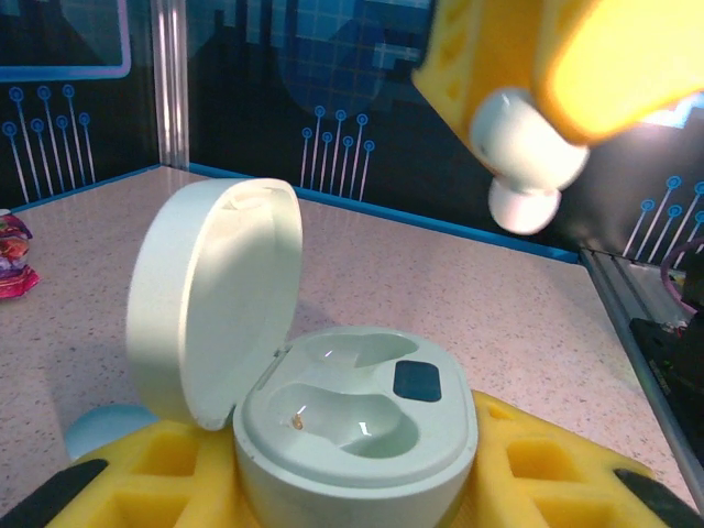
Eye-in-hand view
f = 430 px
Camera-to-surface at (180, 459) range?
A. 0.145 m
B. 0.068 m
B.
How far off is the surface at (54, 95) from whoever took this picture?
A. 0.566 m
B. 1.219 m
C. 0.831 m
A.
Compute the depth of the surface at (333, 183) in camera coordinates.
A. 0.751 m
B. 0.433 m
A.
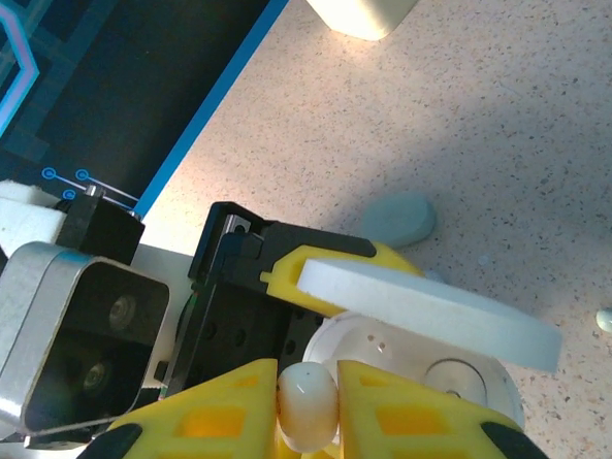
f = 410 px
Camera-to-surface at (463, 387) range?
A. 0.014 m
B. 0.052 m
C. 0.099 m
D. 0.027 m
C.
How far off is the surface at (234, 19) from whoever took this picture?
A. 0.633 m
B. 0.352 m
A.
Compute the depth of the surface at (271, 390) in camera coordinates.
A. 0.042 m
B. 0.075 m
B.
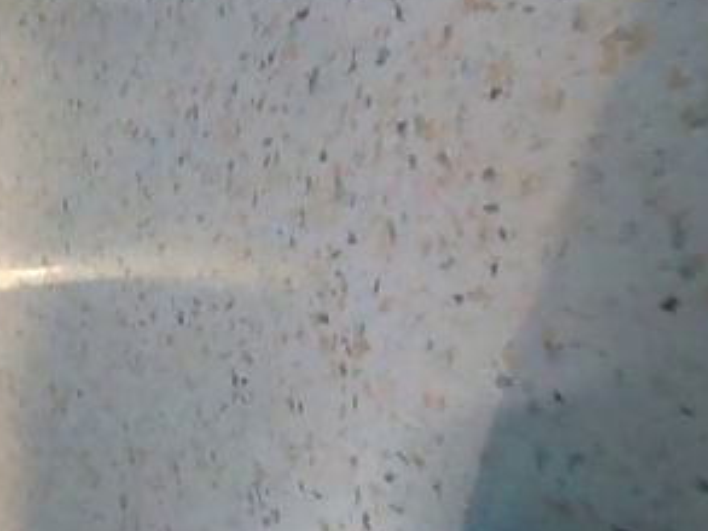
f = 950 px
Camera-to-surface at (704, 469) range?
A. 0.096 m
B. 0.048 m
C. 0.068 m
A.
How far off is the surface at (90, 206) from whoever took this picture?
A. 0.175 m
B. 0.257 m
C. 0.120 m
B.
Compute the depth of the surface at (134, 10) in camera coordinates.
A. 0.112 m
B. 0.160 m
C. 0.228 m
D. 0.079 m
C.
